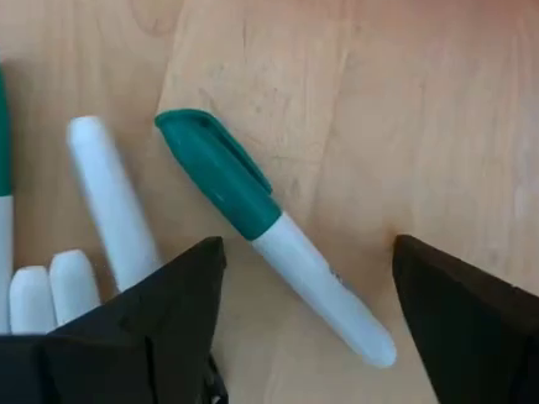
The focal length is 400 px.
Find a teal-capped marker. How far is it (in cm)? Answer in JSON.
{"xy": [270, 234], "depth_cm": 9.6}
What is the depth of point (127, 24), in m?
0.10
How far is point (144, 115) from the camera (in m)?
0.10
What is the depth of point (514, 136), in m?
0.11
